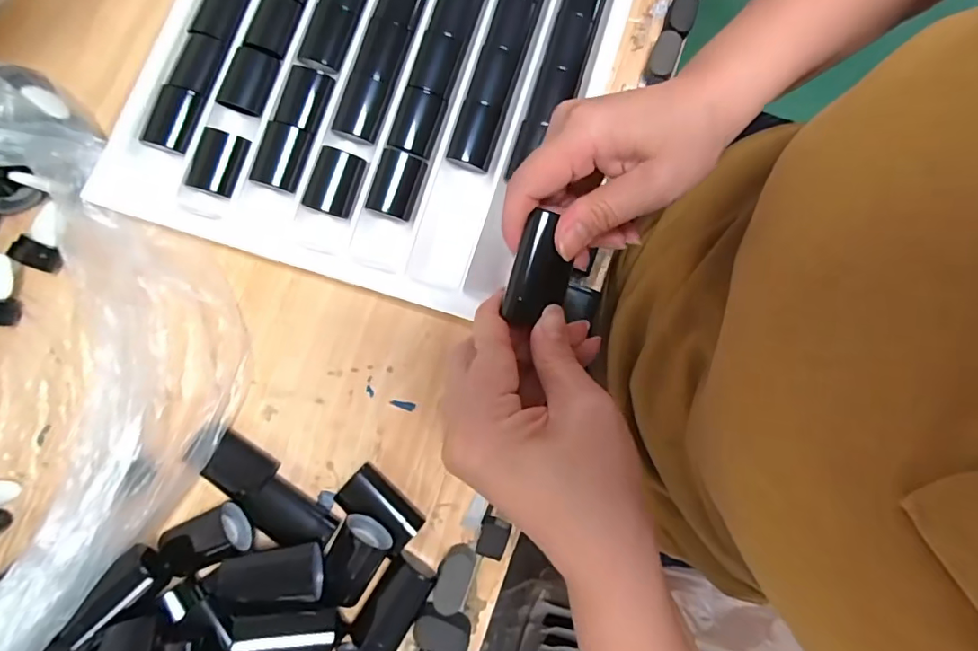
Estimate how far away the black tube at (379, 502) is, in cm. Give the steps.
Opposite edges: (348, 479), (413, 538)
Physical size ≈ 5.9 cm
Apparent size = √((413 - 348)² + (538 - 479)²) = 88 px
Focal length ≈ 520 px
Distance from the camera = focal length · physical size / apparent size = 520 · 5.9 / 88 = 34.9 cm
